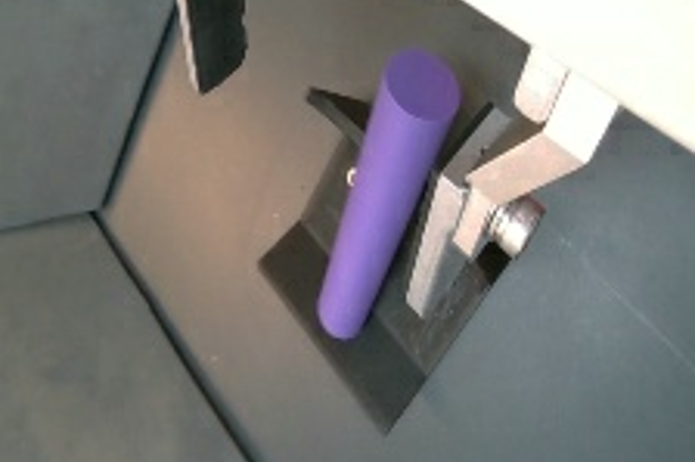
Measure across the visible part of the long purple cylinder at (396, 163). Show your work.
Physical size ≈ 14.9 cm
Edges: (341, 340), (431, 56)
Size in the image = √((431 − 341)² + (340 − 56)²) = 298 px
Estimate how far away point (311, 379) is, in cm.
36.4
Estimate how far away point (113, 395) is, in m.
0.412
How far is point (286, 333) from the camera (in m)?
0.372
